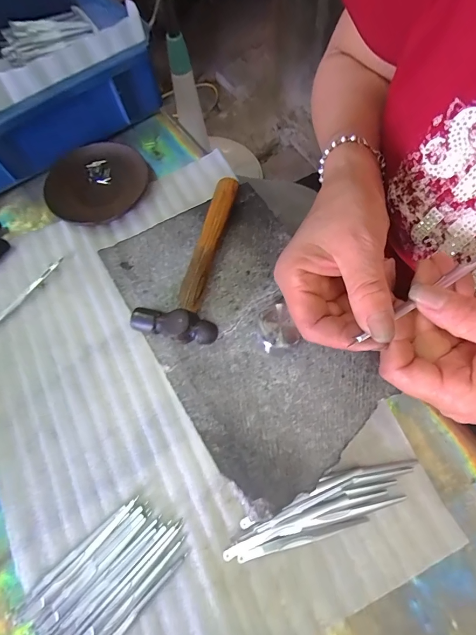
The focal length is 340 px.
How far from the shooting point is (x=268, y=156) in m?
1.182

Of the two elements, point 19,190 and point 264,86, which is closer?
point 19,190

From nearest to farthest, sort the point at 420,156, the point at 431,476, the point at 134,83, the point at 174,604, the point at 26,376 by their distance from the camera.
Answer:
1. the point at 420,156
2. the point at 174,604
3. the point at 431,476
4. the point at 26,376
5. the point at 134,83

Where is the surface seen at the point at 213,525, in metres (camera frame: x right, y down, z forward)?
(-0.019, 0.162, 0.261)

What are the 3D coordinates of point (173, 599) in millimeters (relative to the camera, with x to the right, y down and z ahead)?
(-47, 207, 245)

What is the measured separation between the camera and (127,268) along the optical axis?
11.55 inches

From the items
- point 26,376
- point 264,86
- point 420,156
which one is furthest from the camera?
point 264,86

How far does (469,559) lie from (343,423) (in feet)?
0.472

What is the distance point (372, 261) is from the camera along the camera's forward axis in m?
0.187

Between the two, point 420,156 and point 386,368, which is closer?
point 386,368

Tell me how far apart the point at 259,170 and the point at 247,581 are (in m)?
1.083

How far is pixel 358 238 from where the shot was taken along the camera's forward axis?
19.1cm

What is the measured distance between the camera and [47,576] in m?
0.254

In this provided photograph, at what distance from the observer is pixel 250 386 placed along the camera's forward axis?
0.247m

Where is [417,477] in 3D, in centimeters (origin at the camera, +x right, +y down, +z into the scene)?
(14.4, 12.8, 26.6)

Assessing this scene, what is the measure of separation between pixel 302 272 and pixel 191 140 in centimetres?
32.5

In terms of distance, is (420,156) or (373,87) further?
(373,87)

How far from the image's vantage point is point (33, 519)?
0.898ft

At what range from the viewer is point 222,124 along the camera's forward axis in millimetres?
1253

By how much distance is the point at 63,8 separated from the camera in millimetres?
533

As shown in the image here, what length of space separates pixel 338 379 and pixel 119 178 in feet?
1.119

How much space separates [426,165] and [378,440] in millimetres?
211

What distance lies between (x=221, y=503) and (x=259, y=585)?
6.1 centimetres
